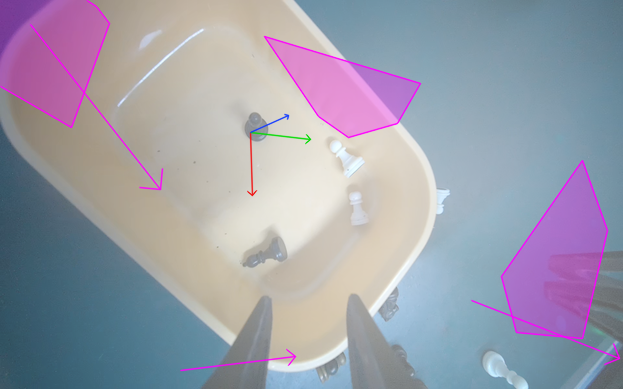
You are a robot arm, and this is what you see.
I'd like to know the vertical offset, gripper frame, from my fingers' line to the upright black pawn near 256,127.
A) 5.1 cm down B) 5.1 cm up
B
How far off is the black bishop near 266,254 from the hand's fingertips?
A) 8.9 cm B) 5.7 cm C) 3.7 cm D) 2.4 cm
A
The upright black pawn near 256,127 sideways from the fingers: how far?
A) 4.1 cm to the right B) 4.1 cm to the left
B
